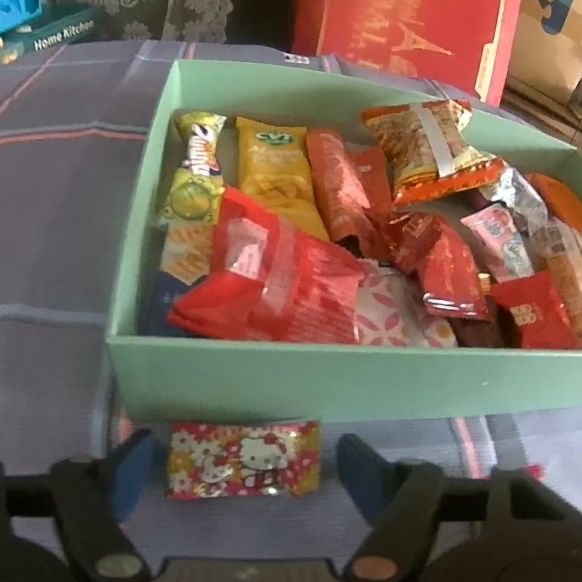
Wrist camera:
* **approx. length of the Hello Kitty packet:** 2.2 inches
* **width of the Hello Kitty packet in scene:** 1.0 inches
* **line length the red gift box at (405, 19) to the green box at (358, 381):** 24.3 inches
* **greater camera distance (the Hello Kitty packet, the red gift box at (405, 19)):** The red gift box
